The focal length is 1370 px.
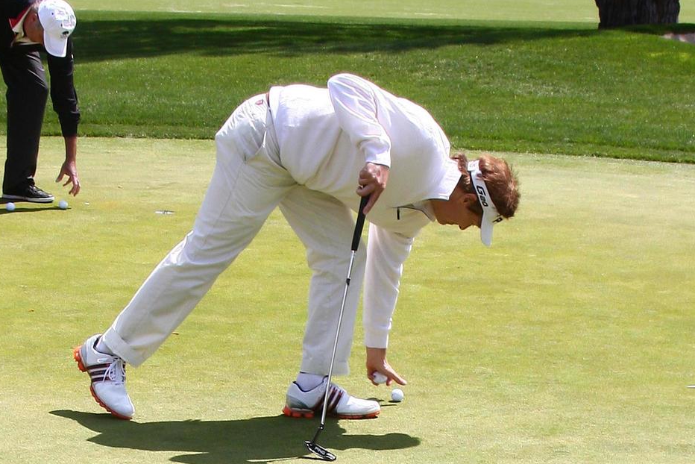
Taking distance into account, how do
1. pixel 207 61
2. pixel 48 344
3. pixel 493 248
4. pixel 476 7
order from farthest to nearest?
pixel 476 7 → pixel 207 61 → pixel 493 248 → pixel 48 344

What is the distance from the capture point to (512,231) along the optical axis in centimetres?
845

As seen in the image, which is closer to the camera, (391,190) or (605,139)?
(391,190)

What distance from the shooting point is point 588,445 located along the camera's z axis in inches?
186

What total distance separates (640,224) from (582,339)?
2947 millimetres

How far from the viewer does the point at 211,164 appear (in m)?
11.0

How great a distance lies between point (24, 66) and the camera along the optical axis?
8.72 meters

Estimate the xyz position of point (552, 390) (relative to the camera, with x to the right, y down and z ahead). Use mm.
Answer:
(789, 609, 5331)

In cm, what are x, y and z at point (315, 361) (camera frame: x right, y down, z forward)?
(-12, 47, 502)

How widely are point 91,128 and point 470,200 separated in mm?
8840

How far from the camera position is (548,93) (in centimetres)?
1723

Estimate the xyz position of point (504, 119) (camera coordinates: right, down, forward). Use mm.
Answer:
(1718, -1229, 15086)

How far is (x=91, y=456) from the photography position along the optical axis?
4.41m

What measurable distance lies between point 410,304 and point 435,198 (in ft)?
6.42

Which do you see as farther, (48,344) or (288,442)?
(48,344)

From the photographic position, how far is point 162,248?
24.6 feet

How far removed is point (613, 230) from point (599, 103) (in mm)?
8324

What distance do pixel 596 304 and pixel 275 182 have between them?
7.98ft

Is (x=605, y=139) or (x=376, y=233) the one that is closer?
(x=376, y=233)

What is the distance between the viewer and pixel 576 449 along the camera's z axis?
4673 millimetres

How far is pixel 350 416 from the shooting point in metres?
5.12

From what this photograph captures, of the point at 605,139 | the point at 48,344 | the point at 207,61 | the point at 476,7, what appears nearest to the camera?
the point at 48,344

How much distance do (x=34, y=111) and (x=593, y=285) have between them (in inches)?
153
